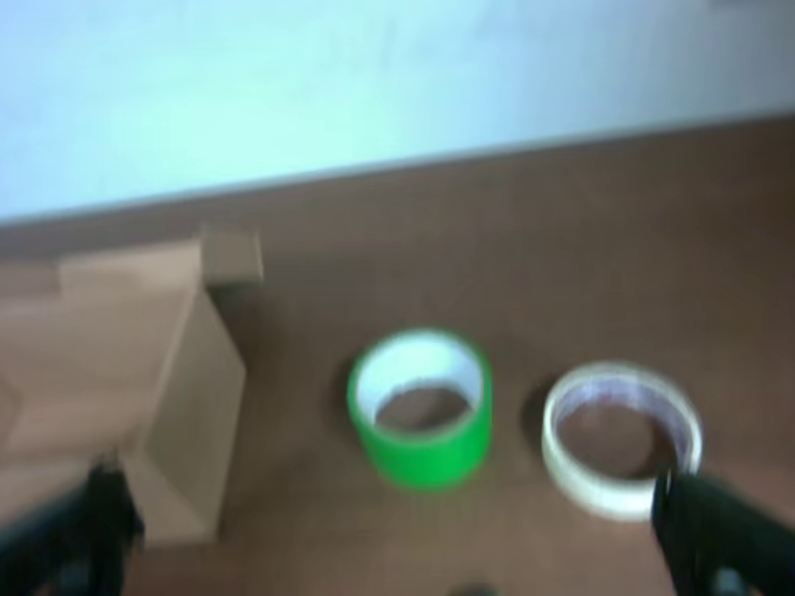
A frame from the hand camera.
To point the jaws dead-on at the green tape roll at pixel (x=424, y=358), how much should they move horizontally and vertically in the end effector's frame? Move the gripper 1.6 centimeters right and 12.7 centimeters down.
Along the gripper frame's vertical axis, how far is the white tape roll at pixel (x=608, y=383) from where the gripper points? The up/down offset of the white tape roll at pixel (x=608, y=383) from the tool axis, in gripper coordinates, is 13.4 centimeters down.
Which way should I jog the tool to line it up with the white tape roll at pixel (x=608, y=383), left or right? From what I can see, right.
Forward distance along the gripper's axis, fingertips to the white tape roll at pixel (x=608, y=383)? About 23.6 centimeters along the axis.
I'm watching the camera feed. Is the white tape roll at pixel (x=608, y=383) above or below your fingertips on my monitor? In the image, the white tape roll at pixel (x=608, y=383) is above the fingertips.
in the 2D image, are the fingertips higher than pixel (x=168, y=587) Yes.
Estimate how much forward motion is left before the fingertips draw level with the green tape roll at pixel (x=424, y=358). I'd say 25.6 centimeters.
